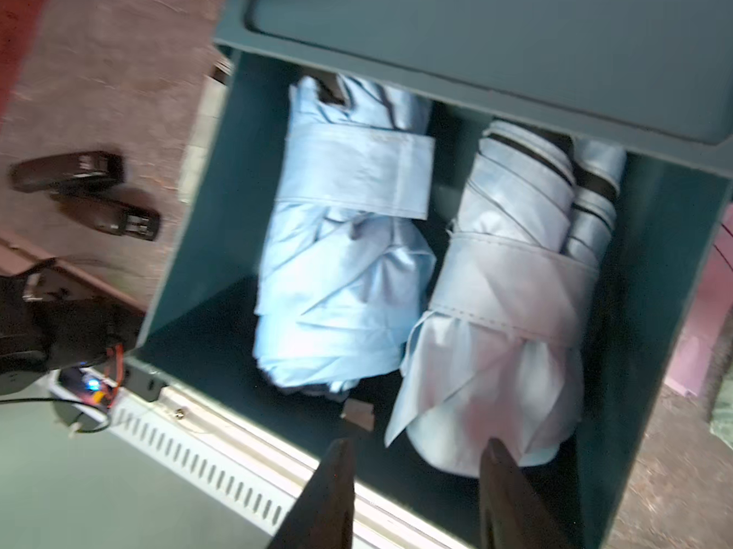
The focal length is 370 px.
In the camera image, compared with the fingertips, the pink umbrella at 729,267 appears higher.
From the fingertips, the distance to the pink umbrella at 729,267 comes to 11.3 inches.
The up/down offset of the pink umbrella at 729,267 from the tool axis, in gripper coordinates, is 1.5 inches down.
